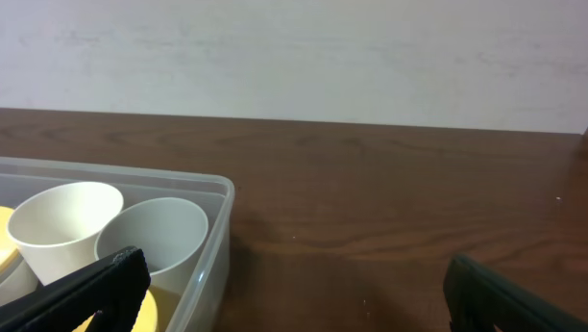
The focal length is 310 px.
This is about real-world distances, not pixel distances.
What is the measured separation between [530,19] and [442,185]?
0.328 meters

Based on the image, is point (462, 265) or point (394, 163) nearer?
point (462, 265)

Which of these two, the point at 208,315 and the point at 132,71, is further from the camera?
the point at 132,71

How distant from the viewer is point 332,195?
0.412m

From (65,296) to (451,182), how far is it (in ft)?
1.534

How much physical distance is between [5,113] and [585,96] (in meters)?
1.099

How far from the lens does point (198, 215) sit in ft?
0.785

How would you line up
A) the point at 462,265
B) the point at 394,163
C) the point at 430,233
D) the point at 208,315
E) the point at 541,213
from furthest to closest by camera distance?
the point at 394,163, the point at 541,213, the point at 430,233, the point at 208,315, the point at 462,265

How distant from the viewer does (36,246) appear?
8.19 inches

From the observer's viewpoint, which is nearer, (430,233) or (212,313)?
(212,313)

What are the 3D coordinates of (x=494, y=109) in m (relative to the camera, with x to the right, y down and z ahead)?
(0.377, -0.107, 0.583)

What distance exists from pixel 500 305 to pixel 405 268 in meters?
0.262

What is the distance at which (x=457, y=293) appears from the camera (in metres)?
0.086

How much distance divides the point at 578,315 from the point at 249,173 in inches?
14.81

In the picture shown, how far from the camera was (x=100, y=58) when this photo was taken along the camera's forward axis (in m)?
0.561

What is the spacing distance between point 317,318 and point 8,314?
0.237 metres

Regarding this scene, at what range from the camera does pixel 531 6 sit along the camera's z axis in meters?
0.497

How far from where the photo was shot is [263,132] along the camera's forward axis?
1.842 feet

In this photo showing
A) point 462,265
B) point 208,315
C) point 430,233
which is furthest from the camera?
point 430,233

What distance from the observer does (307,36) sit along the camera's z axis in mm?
527

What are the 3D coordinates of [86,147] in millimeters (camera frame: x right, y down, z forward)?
(-334, -30, 497)

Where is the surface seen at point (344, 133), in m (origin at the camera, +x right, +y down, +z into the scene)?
(0.092, -0.060, 0.570)

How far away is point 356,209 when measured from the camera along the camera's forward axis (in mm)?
388
